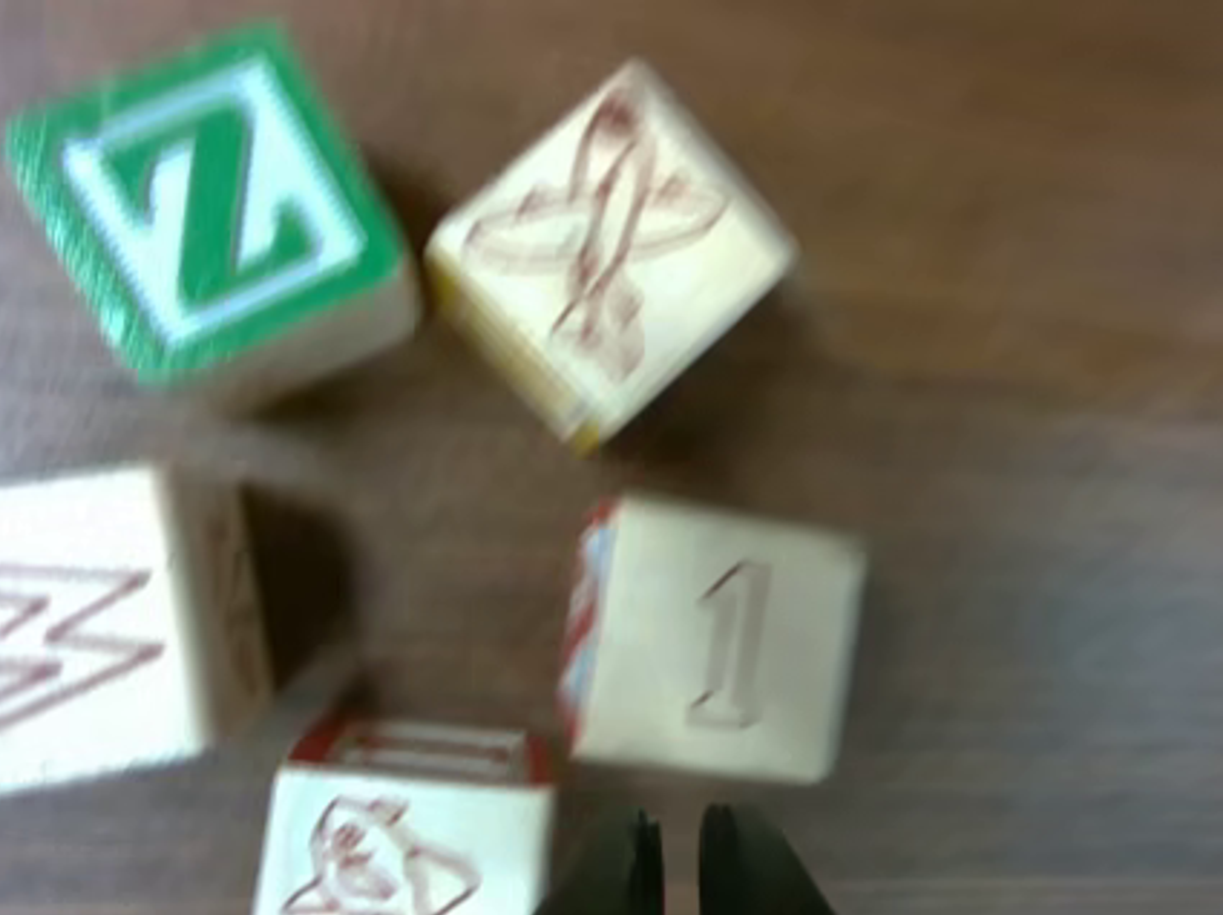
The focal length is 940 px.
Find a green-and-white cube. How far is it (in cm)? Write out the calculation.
Position in the image: (220, 228)
Edges: (87, 295), (348, 150)
Span in the image = √((348 − 87)² + (295 − 150)²) = 299 px
Actual span ≈ 3.0 cm
Distance = focal length × actual span ÷ span in the image = 940 × 3.0 ÷ 299 = 9.4 cm
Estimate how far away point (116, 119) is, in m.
0.09
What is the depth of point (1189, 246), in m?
0.16
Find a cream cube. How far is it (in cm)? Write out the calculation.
Position in the image: (61, 591)
Edges: (41, 482), (93, 774)
Span in the image = √((93 − 41)² + (774 − 482)²) = 297 px
Actual span ≈ 3.0 cm
Distance = focal length × actual span ÷ span in the image = 940 × 3.0 ÷ 297 = 9.5 cm
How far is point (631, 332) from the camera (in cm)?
10.5
